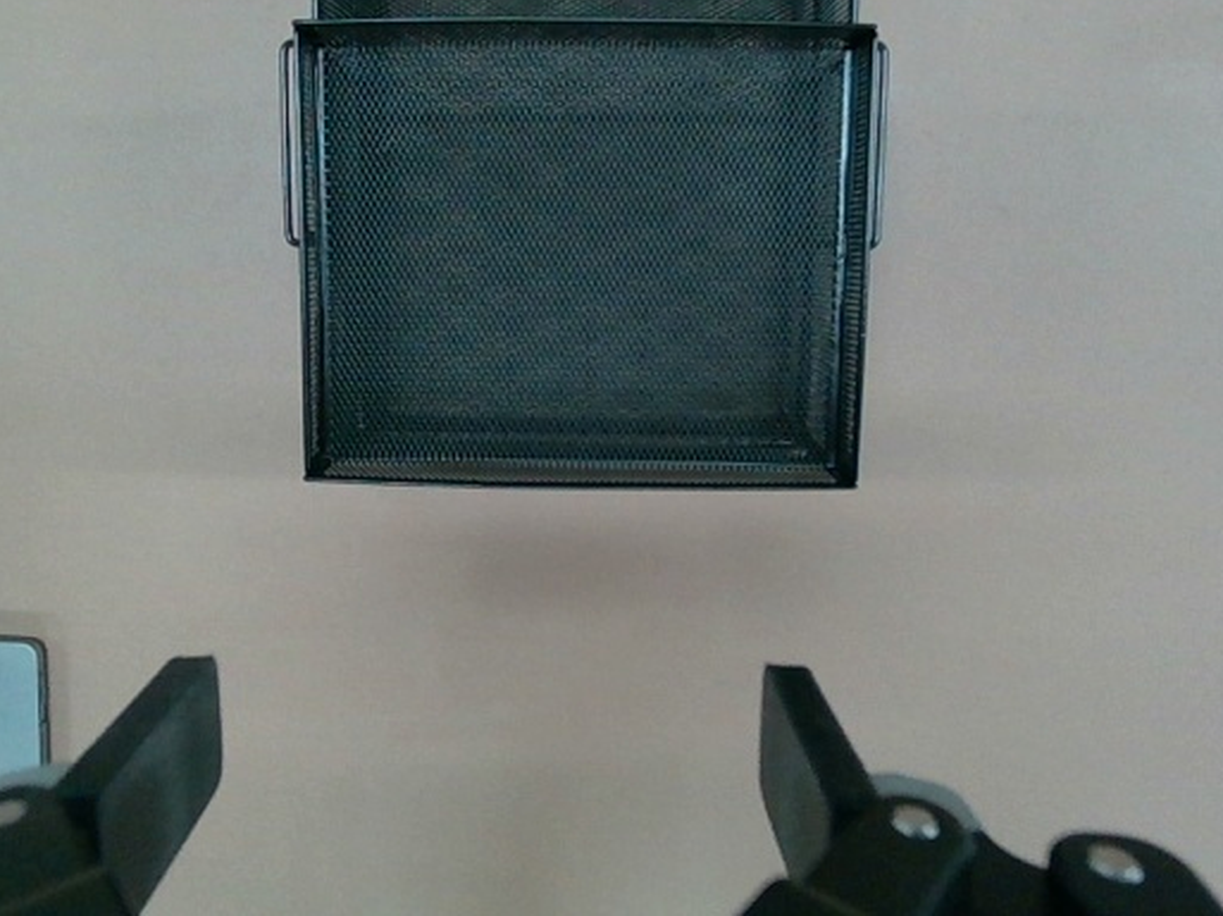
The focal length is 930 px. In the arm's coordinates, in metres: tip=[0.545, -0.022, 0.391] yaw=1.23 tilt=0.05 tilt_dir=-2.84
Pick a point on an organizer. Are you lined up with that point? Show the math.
Organizer: pixel (582, 151)
Spot straight below the gripper: (553, 395)
Error right in the picture ~ 0.019 m
Error up in the picture ~ 0.144 m
Picture right, in the arm's axes = (cos(yaw), sin(yaw)) = (cos(1.23), sin(1.23)) = (0.334, 0.942)
Picture up, in the arm's axes = (-sin(yaw), cos(yaw)) = (-0.942, 0.334)
Move = error right * picture right + error up * picture up = 0.019 * (0.334, 0.942) + 0.144 * (-0.942, 0.334) = (-0.129, 0.066) m
New position = tip + move = (0.545, -0.022) + (-0.129, 0.066) = (0.416, 0.044) m
Distance to move = sqrt((-0.129)**2 + 0.066**2) = 0.145 m
Lined up (within 0.02 m)? 0.145 >= 0.02, so no
